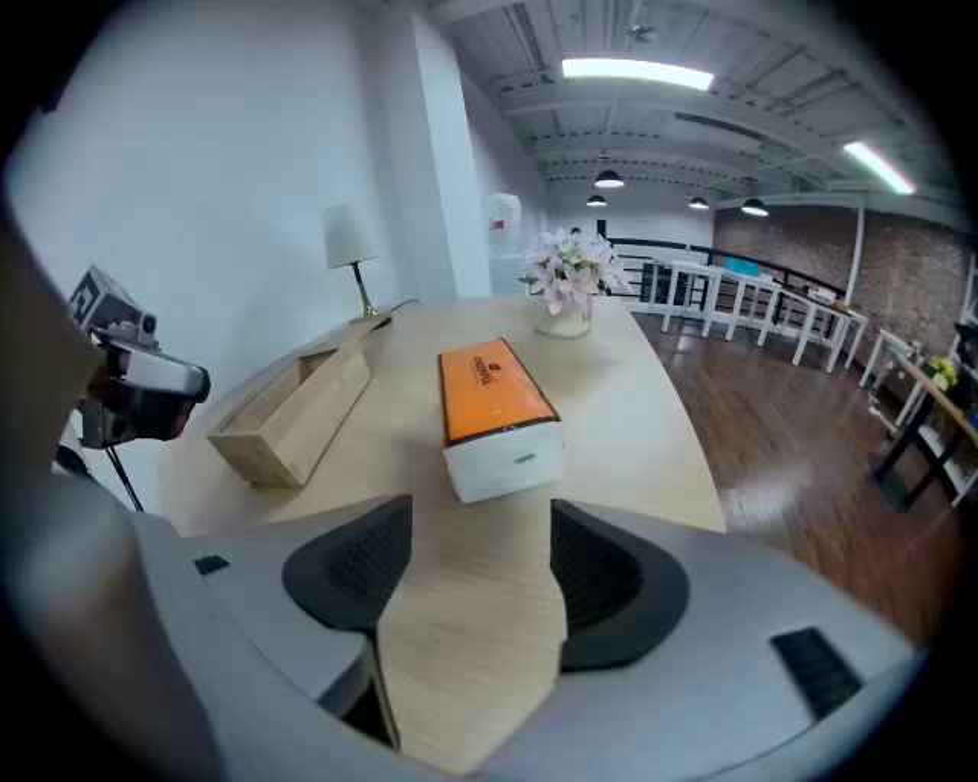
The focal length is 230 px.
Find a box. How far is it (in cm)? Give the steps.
Position in the image: (505, 433)
Edge pixels: (444, 432), (549, 403)
Span in pixels = √((549 - 444)² + (432 - 403)²) = 109 px
True span ≈ 7.6 cm
Distance from the camera = focal length · true span / span in pixels = 230 · 7.6 / 109 = 16.0 cm
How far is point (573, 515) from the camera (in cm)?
7.3
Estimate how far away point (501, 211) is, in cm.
142.9
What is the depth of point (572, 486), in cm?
18.2
